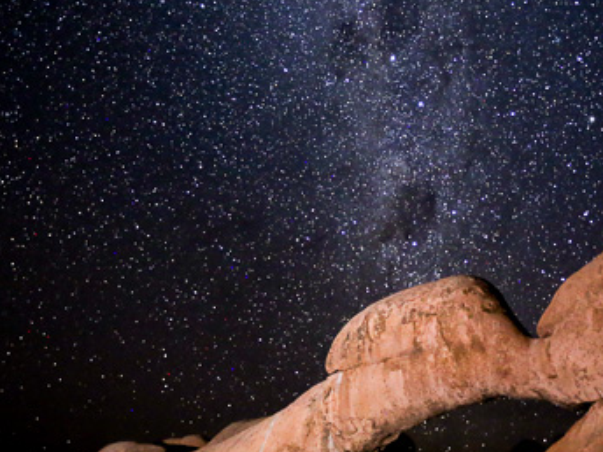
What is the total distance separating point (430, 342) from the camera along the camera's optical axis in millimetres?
4584

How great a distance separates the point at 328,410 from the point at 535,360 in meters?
2.33

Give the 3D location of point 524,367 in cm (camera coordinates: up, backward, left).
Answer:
(-115, -394, -181)

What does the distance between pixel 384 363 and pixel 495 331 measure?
3.94 feet

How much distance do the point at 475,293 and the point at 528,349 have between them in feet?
2.37

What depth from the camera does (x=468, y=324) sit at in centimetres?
436

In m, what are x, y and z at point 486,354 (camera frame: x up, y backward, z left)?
(-1.11, -4.22, -1.59)

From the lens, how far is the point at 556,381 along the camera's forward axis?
147 inches

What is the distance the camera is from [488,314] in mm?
4323

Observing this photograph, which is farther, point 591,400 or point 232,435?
point 232,435

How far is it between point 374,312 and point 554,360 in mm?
1891

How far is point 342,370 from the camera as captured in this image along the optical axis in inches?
211

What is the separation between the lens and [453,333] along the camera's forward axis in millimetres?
4439

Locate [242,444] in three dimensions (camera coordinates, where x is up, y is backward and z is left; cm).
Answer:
(-260, -625, 66)

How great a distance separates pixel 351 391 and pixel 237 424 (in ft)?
10.8

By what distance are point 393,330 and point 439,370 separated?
23.8 inches

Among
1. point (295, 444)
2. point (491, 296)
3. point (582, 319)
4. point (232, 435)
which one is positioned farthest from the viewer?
point (232, 435)

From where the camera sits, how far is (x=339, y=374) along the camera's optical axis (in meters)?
5.40

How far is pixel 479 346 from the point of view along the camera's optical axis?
4.28 m

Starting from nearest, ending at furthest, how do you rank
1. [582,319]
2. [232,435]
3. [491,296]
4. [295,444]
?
[582,319], [491,296], [295,444], [232,435]

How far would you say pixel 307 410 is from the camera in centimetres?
559

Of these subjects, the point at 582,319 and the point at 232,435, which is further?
the point at 232,435

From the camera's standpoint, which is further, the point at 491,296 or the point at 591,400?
the point at 491,296
